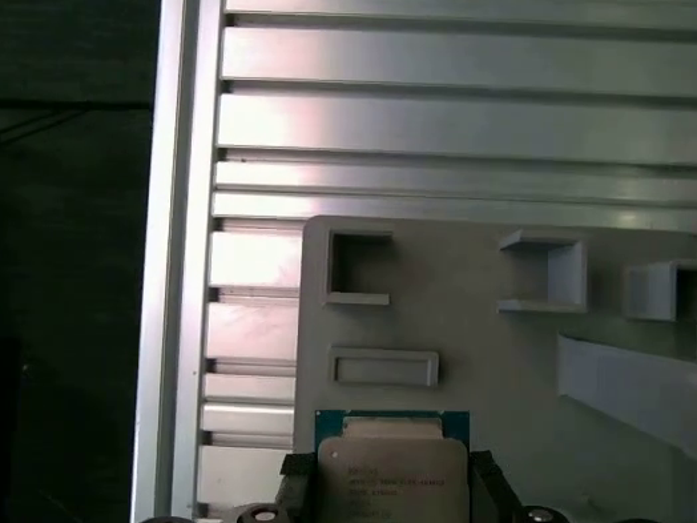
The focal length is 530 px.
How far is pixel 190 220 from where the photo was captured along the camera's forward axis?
30.2cm

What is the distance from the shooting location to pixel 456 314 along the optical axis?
286mm

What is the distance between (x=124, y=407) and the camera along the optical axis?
3.762 feet

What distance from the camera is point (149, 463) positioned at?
11.51 inches

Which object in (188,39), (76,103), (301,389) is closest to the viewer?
(301,389)

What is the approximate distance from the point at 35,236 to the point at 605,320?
123.7 cm

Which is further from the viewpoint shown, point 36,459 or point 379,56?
point 36,459

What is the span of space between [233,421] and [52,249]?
107.7cm

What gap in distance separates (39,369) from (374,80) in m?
1.154

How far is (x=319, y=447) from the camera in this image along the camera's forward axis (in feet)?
0.491

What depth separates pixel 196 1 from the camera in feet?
1.021

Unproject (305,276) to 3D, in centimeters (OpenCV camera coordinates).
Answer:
(-2.4, 0.8, 29.2)

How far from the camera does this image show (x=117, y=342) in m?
1.159

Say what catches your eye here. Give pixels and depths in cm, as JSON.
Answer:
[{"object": "cpu", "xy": [391, 501], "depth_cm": 14.7}, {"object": "grey fixture plate", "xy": [470, 353], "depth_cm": 28.5}, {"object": "slotted aluminium table", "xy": [470, 128], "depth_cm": 30.0}]

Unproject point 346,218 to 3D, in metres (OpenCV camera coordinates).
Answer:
(-0.001, -0.024, 0.295)

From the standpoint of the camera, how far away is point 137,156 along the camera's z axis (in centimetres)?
119.1

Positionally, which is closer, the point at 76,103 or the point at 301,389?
the point at 301,389

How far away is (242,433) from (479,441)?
0.426ft
